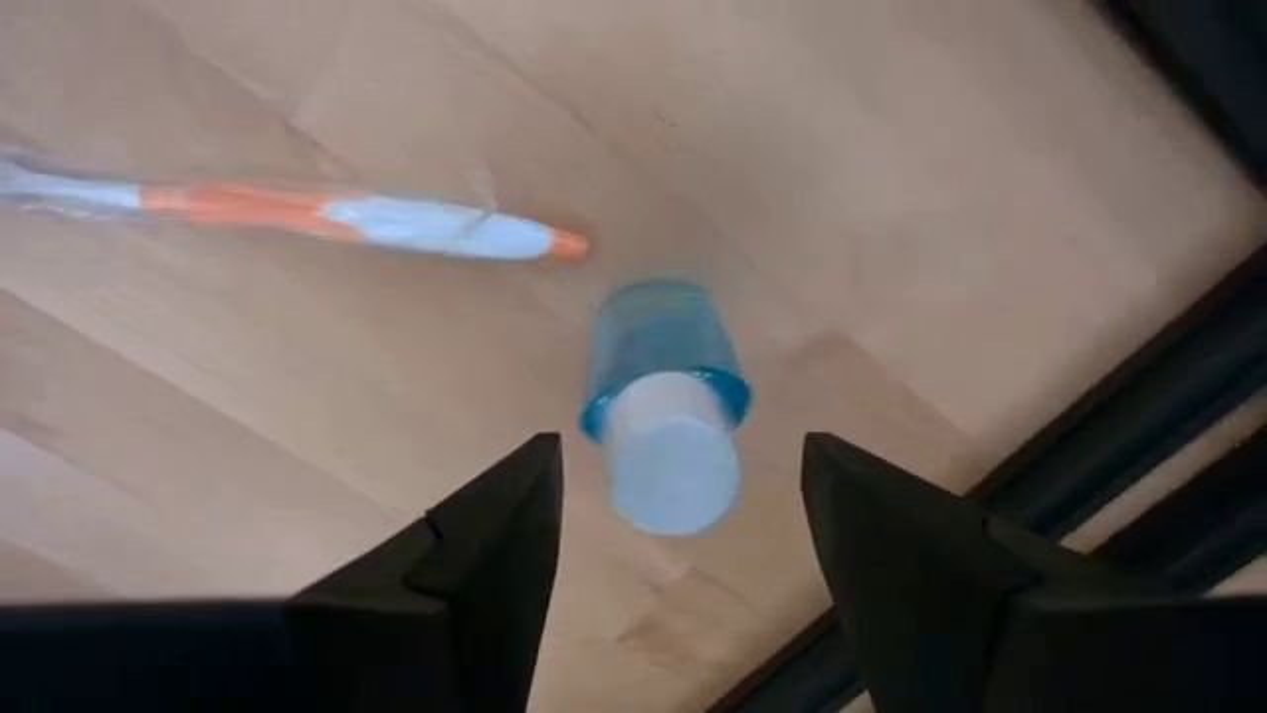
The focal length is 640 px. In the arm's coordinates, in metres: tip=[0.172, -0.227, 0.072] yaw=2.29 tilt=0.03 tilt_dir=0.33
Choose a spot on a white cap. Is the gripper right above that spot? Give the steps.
White cap: at (668, 405)
Spot straight below the gripper: (692, 461)
Offset right in the picture ≈ -0.004 m
Offset up in the picture ≈ 0.009 m
Picture right, in the arm's axes = (cos(yaw), sin(yaw)) = (cos(2.29), sin(2.29)) = (-0.659, 0.752)
Picture up, in the arm's axes = (-sin(yaw), cos(yaw)) = (-0.752, -0.659)
Move = offset right × picture right + offset up × picture up = -0.004 × (-0.659, 0.752) + 0.009 × (-0.752, -0.659) = (-0.004, -0.009) m
Target = tip + move = (0.172, -0.227) + (-0.004, -0.009) = (0.168, -0.236) m
Length of the move = √((-0.004)² + (-0.009)²) = 0.010 m
Lined up (within 0.02 m)? 0.010 < 0.02, so yes
